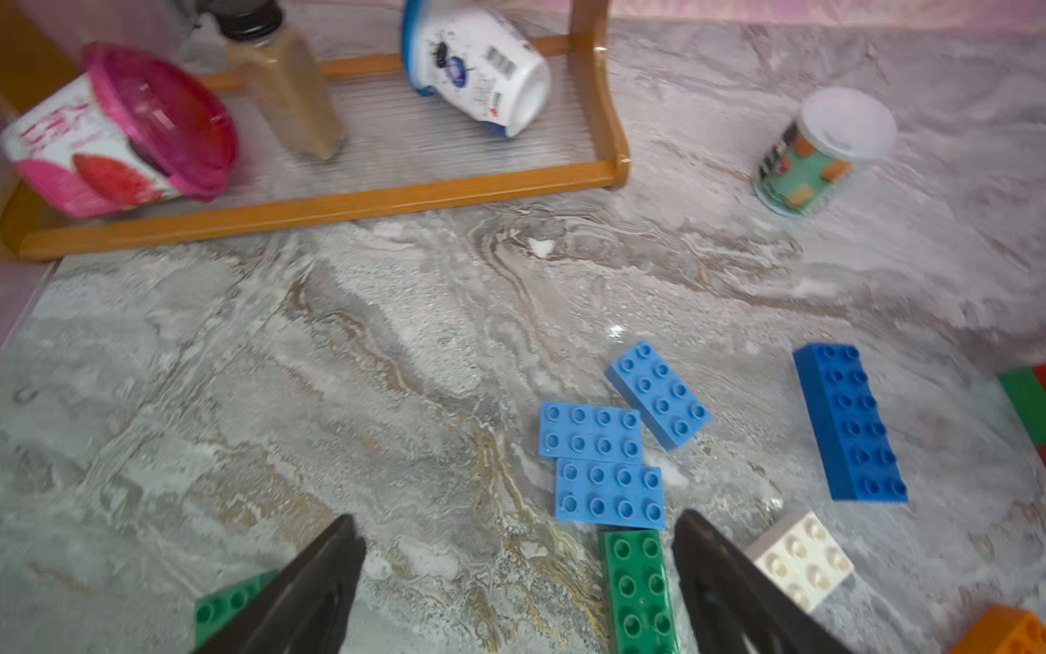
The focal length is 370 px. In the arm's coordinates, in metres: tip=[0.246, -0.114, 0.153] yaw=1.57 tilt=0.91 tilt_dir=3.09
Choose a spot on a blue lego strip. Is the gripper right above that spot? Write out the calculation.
Blue lego strip: pixel (604, 494)
Spot straight below the gripper: (505, 517)
Offset right in the picture ≈ 0.058 m
Offset up in the picture ≈ 0.011 m
Picture right, in the arm's axes = (cos(yaw), sin(yaw)) = (cos(1.57), sin(1.57)) = (0.001, 1.000)
Picture up, in the arm's axes = (-sin(yaw), cos(yaw)) = (-1.000, 0.001)
Move = offset right · picture right + offset up · picture up = 0.058 · (0.001, 1.000) + 0.011 · (-1.000, 0.001) = (-0.011, 0.058) m
Goal = tip + move = (0.246, -0.114) + (-0.011, 0.058) = (0.235, -0.056) m
Length of the move = √((-0.011)² + 0.058²) = 0.059 m
Lined up (within 0.02 m)? 0.059 ≥ 0.02, so no
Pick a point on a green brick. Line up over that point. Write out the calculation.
Green brick: pixel (637, 582)
Spot straight below the gripper: (505, 517)
Offset right in the picture ≈ 0.071 m
Offset up in the picture ≈ -0.030 m
Picture right, in the arm's axes = (cos(yaw), sin(yaw)) = (cos(1.57), sin(1.57)) = (0.001, 1.000)
Picture up, in the arm's axes = (-sin(yaw), cos(yaw)) = (-1.000, 0.001)
Move = offset right · picture right + offset up · picture up = 0.071 · (0.001, 1.000) + (-0.030) · (-1.000, 0.001) = (0.030, 0.071) m
Goal = tip + move = (0.246, -0.114) + (0.030, 0.071) = (0.276, -0.043) m
Length of the move = √(0.030² + 0.071²) = 0.077 m
Already lined up (within 0.02 m)? 0.077 ≥ 0.02, so no
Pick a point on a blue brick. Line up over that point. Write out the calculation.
Blue brick: pixel (858, 459)
Spot straight below the gripper: (505, 517)
Offset right in the picture ≈ 0.216 m
Offset up in the picture ≈ 0.028 m
Picture right, in the arm's axes = (cos(yaw), sin(yaw)) = (cos(1.57), sin(1.57)) = (0.001, 1.000)
Picture up, in the arm's axes = (-sin(yaw), cos(yaw)) = (-1.000, 0.001)
Move = offset right · picture right + offset up · picture up = 0.216 · (0.001, 1.000) + 0.028 · (-1.000, 0.001) = (-0.028, 0.216) m
Goal = tip + move = (0.246, -0.114) + (-0.028, 0.216) = (0.218, 0.102) m
Length of the move = √((-0.028)² + 0.216²) = 0.218 m
Already lined up (within 0.02 m)? 0.218 ≥ 0.02, so no
